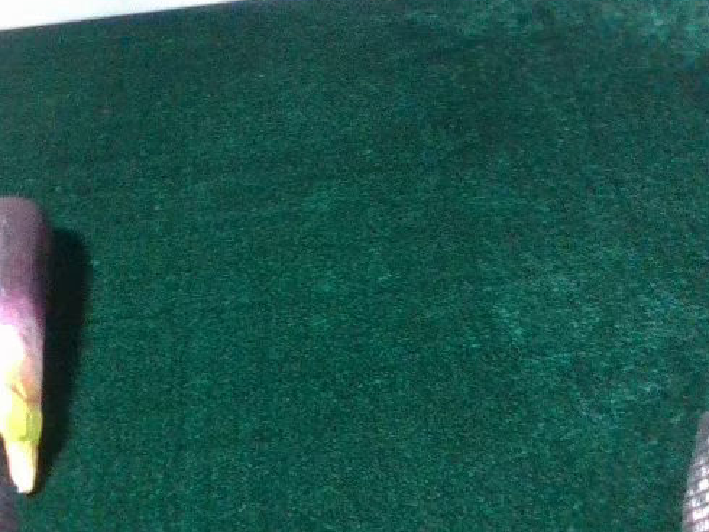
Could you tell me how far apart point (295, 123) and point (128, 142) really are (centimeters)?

11.0 cm

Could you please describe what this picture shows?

A dark green, fabric-like surface fills most of the view, with a purple object that looks like an eggplant with a yellow-green end partly visible at the left edge and a bit of a textured grey object at the lower right.

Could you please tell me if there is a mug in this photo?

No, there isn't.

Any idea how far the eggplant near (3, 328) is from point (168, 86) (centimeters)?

23.4 cm

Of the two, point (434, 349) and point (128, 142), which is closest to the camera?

Point (434, 349)

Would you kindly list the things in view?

A purple eggplant-like object, a dark green surface, and part of a textured grey object.

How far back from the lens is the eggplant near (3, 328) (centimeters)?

43.6 cm

